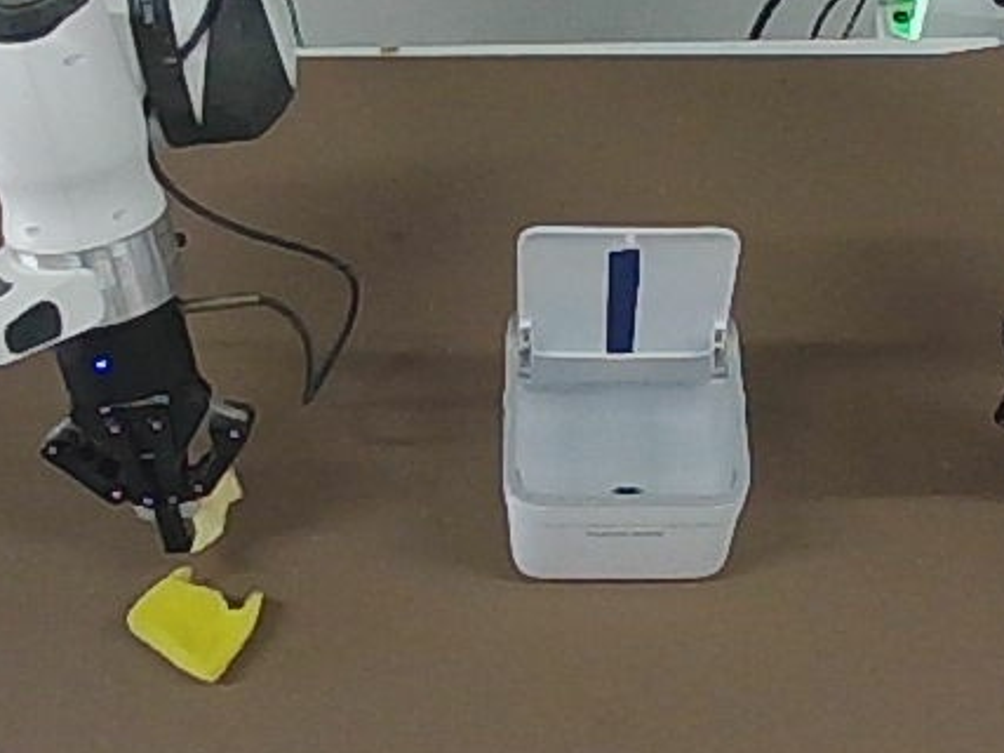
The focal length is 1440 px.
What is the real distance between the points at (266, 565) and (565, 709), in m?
0.220
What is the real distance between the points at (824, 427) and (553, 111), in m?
0.366
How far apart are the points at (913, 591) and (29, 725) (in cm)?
56.7
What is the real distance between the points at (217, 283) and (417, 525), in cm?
26.4
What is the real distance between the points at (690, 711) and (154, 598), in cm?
34.7
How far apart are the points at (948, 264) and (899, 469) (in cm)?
19.0
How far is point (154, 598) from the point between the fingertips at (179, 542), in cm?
4.0
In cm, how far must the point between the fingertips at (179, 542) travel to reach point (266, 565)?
6.3
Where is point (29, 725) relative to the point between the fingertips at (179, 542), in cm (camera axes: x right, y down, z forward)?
-8.5, 10.9, -2.8
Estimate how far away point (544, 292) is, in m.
0.906
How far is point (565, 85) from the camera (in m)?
1.219
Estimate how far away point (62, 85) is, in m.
0.726
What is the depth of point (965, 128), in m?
1.201
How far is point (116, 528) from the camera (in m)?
0.967
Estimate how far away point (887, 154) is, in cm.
118.3
